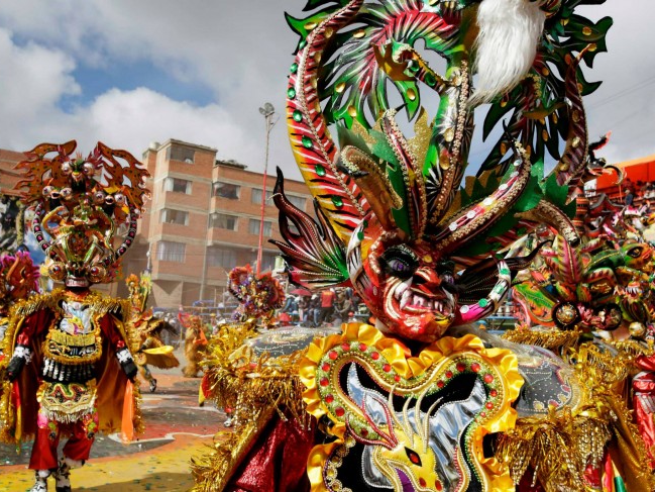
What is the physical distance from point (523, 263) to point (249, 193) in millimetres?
36548

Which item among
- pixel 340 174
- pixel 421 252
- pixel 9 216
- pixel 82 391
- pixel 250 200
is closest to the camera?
pixel 421 252

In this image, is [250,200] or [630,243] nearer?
[630,243]

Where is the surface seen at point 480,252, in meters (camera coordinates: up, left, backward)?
(-0.02, -0.56, -2.17)

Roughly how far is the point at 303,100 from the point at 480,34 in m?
0.79

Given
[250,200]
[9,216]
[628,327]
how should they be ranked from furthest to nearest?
[250,200], [9,216], [628,327]

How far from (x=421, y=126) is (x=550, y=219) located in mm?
658

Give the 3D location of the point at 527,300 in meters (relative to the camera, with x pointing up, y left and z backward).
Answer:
(-0.49, -1.79, -5.34)

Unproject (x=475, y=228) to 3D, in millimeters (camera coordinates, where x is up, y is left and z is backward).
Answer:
(59, -512, -2057)

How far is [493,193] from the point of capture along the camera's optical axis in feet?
6.97

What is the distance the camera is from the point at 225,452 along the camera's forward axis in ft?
7.00

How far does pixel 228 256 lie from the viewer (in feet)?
123

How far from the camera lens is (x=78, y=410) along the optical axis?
4.76m

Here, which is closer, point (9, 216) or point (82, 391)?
point (82, 391)

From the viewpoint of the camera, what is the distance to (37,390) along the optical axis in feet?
15.9

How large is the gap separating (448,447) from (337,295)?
625 inches

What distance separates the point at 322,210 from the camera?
253 centimetres

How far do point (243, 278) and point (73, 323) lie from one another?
6.56 metres

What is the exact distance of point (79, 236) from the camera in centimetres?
512

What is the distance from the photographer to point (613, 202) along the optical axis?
5683 mm

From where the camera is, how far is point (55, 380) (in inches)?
189

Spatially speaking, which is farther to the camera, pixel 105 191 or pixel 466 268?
pixel 105 191

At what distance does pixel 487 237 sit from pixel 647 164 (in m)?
19.0
